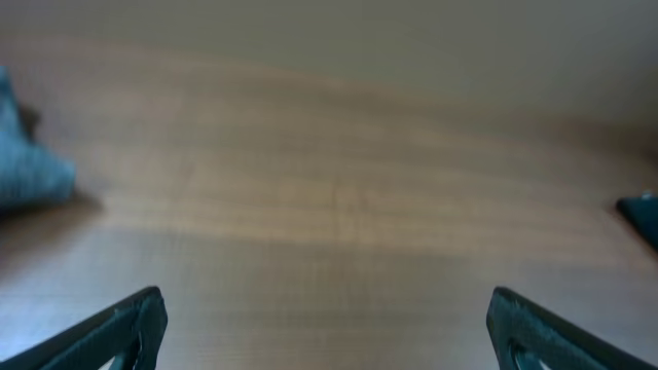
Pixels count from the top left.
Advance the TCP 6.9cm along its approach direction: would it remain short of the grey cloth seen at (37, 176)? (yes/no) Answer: Yes
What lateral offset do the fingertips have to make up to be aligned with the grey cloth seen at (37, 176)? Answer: The lateral offset of the grey cloth seen at (37, 176) from the gripper fingertips is 23.3cm left.
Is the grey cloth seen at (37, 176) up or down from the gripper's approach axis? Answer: In the gripper's own frame, pointing straight at the grey cloth seen at (37, 176) requires the gripper to move down.
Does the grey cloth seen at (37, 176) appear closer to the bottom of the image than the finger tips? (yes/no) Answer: No.
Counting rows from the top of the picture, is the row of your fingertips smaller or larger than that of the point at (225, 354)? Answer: The row number is smaller for the fingertips.
